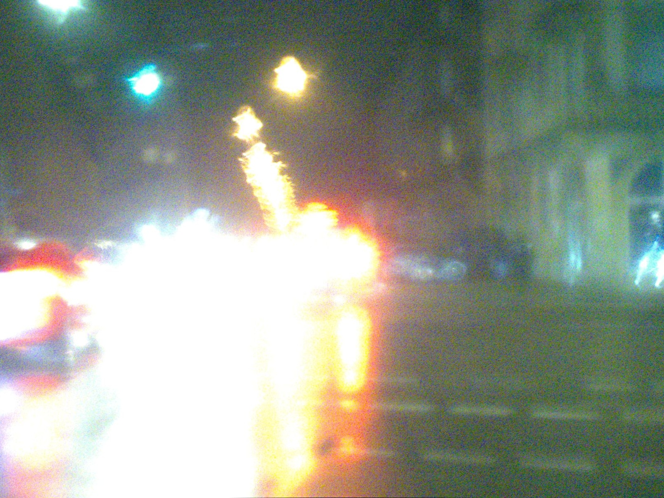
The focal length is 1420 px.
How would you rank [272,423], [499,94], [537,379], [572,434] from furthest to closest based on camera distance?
1. [499,94]
2. [537,379]
3. [272,423]
4. [572,434]

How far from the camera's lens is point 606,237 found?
40.7 m

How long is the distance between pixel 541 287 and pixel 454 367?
26.3 meters

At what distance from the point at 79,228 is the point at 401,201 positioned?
34.2 m

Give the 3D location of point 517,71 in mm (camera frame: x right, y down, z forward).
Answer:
(7684, -7287, 58682)

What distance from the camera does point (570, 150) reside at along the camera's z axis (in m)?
45.8

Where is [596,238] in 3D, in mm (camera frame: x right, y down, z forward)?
(7659, -319, 41118)

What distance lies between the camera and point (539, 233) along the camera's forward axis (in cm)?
4534

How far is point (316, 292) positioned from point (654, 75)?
13512 mm

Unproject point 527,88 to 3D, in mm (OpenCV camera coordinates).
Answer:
(7622, -6202, 55308)

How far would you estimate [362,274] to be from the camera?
108 ft

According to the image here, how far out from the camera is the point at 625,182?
40.5m

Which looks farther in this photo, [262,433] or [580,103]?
[580,103]

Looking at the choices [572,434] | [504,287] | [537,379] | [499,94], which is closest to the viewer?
[572,434]

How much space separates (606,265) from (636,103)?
466cm

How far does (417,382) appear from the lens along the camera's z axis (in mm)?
12772

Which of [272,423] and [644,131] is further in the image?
[644,131]

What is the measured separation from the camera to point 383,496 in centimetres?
781

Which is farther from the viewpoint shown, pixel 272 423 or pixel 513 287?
pixel 513 287

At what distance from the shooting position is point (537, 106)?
166 feet

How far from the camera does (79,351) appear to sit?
646 inches

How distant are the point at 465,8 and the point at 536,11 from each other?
511 inches

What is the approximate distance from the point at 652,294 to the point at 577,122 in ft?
17.5
